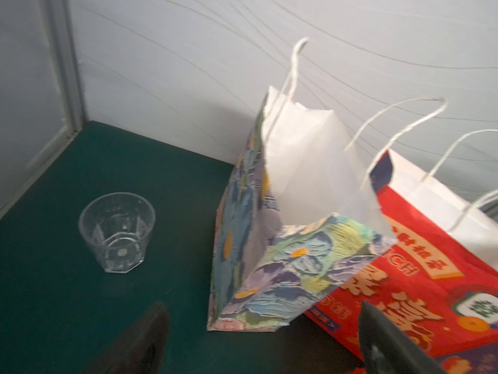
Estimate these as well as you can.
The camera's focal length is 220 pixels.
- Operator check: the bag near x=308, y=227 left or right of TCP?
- Right, I think.
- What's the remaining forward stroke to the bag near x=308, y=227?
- 7.2 centimeters in the pointing direction.
